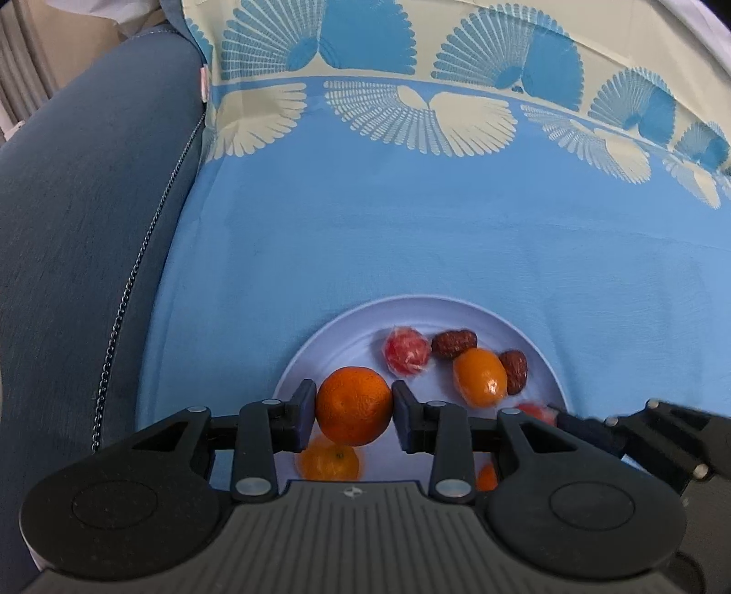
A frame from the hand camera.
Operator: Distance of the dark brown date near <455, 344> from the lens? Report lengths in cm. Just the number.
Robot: 22.4
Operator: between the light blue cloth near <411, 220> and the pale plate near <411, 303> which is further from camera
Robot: light blue cloth
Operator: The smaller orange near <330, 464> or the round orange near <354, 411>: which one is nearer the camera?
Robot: round orange
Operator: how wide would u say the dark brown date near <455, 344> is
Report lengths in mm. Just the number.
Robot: 19
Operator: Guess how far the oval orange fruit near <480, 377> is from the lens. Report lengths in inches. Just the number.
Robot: 8.0
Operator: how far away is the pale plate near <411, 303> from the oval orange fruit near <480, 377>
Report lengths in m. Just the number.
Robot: 0.071
